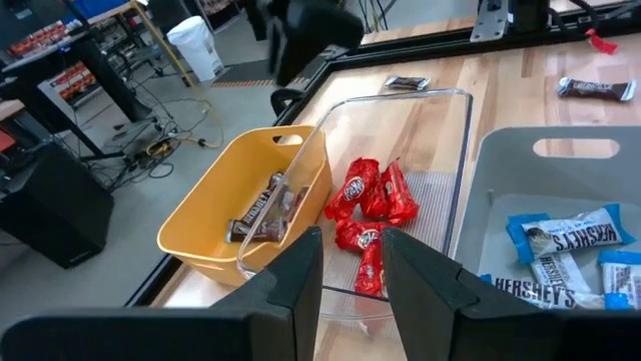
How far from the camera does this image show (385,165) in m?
0.429

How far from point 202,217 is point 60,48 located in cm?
315.7

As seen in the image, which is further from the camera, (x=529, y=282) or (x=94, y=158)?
(x=94, y=158)

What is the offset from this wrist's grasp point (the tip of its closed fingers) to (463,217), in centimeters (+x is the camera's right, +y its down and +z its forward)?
(9.1, 0.5, 12.5)

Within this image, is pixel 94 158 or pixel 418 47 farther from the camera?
pixel 94 158

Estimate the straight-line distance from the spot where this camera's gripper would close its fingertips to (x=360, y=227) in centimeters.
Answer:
22.7

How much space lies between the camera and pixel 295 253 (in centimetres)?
8.4

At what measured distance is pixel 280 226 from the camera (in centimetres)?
39.6

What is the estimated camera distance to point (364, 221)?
1.194ft

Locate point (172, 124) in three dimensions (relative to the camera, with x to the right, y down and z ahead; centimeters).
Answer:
(-149.1, -57.9, 320.0)

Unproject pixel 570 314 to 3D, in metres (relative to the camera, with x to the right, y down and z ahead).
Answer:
(0.027, 0.014, 0.036)

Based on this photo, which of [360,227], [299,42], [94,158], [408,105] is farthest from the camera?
[94,158]

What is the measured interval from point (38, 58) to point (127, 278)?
2.050m

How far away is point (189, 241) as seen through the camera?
1.228ft

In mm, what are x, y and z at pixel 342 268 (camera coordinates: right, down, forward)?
(19, 87, 333)

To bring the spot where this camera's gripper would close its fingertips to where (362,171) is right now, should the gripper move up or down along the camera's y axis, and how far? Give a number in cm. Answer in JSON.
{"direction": "up", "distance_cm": 3.2}

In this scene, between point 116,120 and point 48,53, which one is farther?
point 116,120

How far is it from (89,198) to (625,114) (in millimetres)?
2733

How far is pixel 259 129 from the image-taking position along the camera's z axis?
443mm

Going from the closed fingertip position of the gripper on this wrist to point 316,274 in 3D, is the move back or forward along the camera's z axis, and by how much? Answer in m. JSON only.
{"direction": "back", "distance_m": 0.027}

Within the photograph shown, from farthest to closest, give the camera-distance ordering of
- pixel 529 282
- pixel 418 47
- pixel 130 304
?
1. pixel 418 47
2. pixel 130 304
3. pixel 529 282

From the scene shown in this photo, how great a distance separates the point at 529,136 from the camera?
282 millimetres

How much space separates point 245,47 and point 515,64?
4.484 metres

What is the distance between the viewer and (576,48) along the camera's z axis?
0.474 meters

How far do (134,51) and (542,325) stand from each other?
589.1cm

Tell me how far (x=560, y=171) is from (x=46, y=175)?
8.208 ft

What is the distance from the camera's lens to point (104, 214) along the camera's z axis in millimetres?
2311
